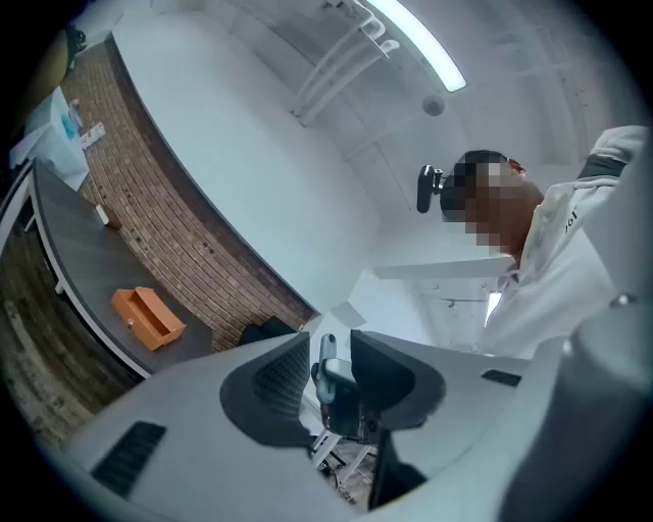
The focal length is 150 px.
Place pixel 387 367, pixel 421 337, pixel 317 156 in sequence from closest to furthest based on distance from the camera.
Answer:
1. pixel 387 367
2. pixel 317 156
3. pixel 421 337

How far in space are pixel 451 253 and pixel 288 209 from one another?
1.47 m

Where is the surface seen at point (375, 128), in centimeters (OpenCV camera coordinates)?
(53.7, -147.3, 141.4)

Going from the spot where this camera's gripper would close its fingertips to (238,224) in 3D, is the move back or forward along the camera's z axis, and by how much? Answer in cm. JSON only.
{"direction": "forward", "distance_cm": 91.3}

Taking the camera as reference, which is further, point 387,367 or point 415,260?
point 415,260

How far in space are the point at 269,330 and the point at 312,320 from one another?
1.518 feet

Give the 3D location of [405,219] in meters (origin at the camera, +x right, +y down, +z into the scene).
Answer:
(1.058, -0.524, 1.966)

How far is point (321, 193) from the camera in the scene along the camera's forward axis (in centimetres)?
156.3

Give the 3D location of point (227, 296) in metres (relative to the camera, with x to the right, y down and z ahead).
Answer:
(-0.777, 0.296, 1.031)

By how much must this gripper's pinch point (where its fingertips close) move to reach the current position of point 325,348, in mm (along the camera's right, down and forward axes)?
(-12, 85, 104)

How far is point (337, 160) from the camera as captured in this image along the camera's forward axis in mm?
1775

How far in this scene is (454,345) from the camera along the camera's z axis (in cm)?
350.2

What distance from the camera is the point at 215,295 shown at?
97.8 cm

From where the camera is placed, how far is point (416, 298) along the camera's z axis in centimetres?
287.3

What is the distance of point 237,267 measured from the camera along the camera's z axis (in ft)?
3.63

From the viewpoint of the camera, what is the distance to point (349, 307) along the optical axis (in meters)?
1.39

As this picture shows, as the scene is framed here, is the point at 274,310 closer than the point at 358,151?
Yes

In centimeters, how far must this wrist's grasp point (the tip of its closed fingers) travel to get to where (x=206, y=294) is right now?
124.1

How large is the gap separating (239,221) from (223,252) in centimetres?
26.8

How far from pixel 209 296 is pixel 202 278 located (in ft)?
0.45

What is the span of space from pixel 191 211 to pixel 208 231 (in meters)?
0.21

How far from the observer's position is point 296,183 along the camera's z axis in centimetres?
136.9

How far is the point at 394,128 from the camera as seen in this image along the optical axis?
52.10 inches

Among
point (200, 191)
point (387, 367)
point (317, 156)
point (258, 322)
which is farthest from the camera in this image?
point (317, 156)

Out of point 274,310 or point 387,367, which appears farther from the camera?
point 274,310

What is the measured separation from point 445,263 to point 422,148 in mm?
1271

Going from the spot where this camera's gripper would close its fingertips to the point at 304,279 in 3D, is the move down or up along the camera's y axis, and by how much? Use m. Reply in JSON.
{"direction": "down", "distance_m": 0.145}
